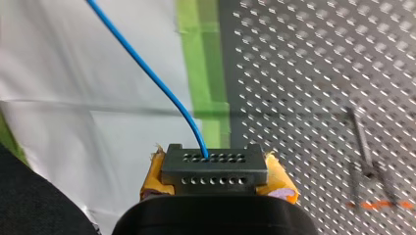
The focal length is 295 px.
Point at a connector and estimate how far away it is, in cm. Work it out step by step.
Location: (214, 169)
Endpoints: (162, 169), (266, 169)
Span in pixels = 266 − 162 = 104 px
True span ≈ 4.0 cm
Distance from the camera = focal length × true span / span in pixels = 295 × 4.0 / 104 = 11.3 cm
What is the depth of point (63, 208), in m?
0.611
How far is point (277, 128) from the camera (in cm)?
38.8
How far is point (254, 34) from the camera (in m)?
0.341
